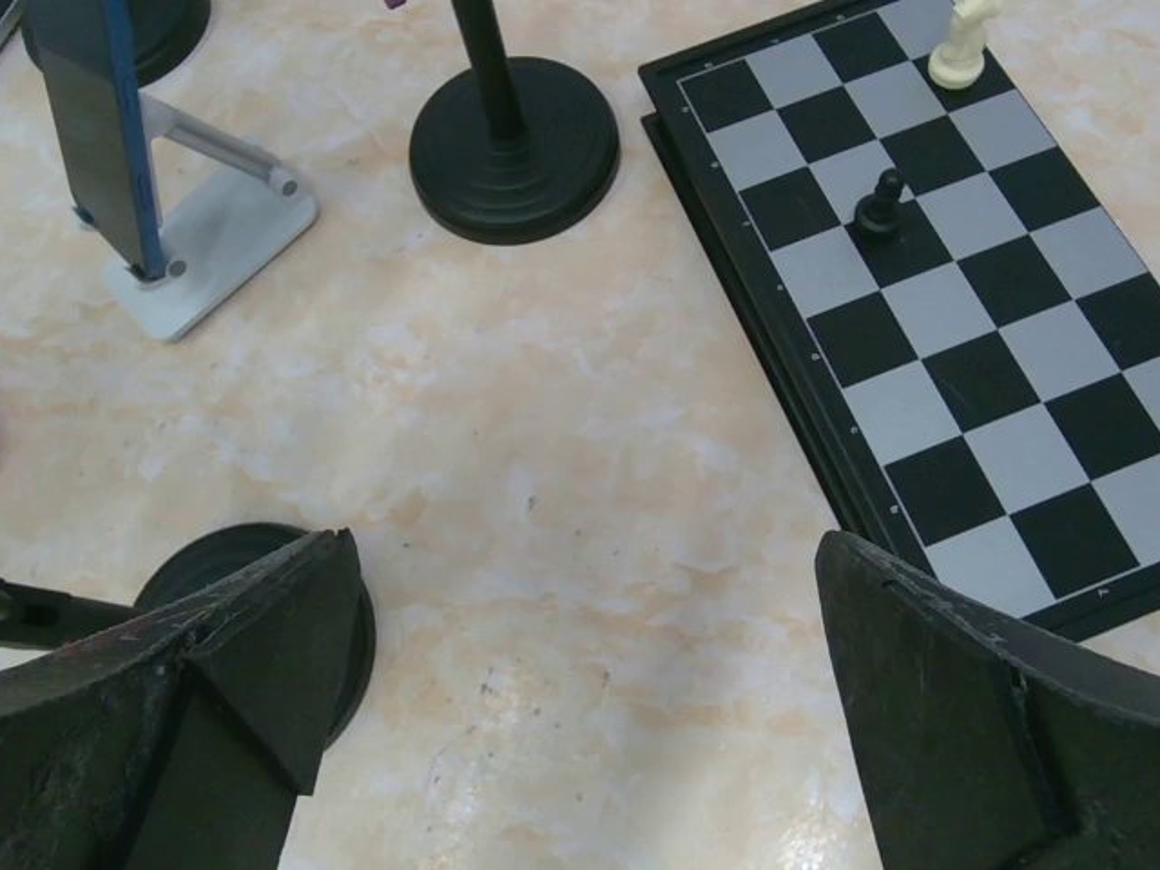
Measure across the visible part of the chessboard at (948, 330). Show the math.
Actual size ≈ 16.5 cm
Edge pixels: (800, 438), (1108, 216)
Apparent size = √((1108 - 800)² + (438 - 216)²) = 380 px
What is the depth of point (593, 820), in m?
0.31
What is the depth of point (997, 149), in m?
0.35
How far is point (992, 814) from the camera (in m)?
0.08
